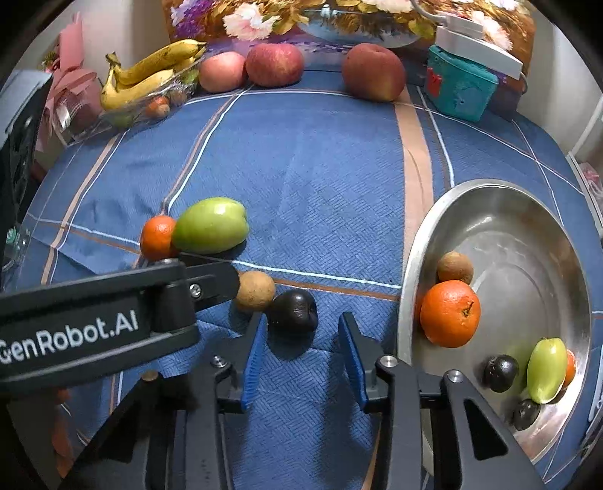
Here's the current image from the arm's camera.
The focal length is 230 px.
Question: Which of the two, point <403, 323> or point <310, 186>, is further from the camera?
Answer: point <310, 186>

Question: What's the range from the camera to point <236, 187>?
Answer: about 177 mm

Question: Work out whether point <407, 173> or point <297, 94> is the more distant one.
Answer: point <297, 94>

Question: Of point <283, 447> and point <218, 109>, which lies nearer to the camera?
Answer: point <283, 447>

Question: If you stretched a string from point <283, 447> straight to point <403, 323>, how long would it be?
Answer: about 103 mm

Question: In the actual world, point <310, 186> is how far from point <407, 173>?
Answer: about 81 mm

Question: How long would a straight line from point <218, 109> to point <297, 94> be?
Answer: about 99 mm

